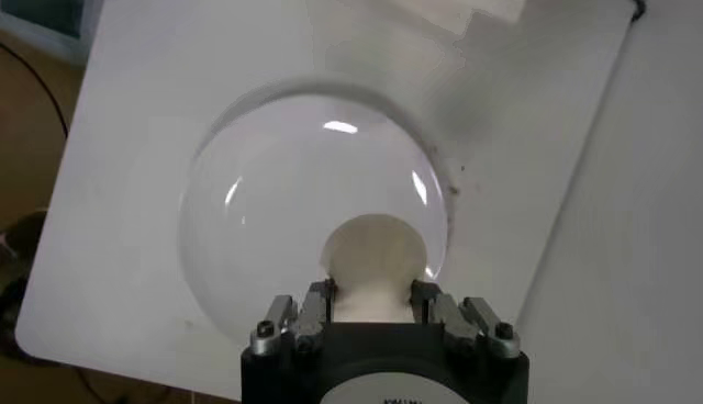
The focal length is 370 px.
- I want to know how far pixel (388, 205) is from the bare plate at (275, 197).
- 5.3 inches
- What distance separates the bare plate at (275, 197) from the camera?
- 16.8 inches
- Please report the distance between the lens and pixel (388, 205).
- 17.5 inches
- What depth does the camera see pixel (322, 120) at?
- 16.1 inches
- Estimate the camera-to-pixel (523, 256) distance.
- 19.1 inches
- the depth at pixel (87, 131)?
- 15.5 inches
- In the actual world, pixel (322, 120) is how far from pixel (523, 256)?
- 12.5 inches
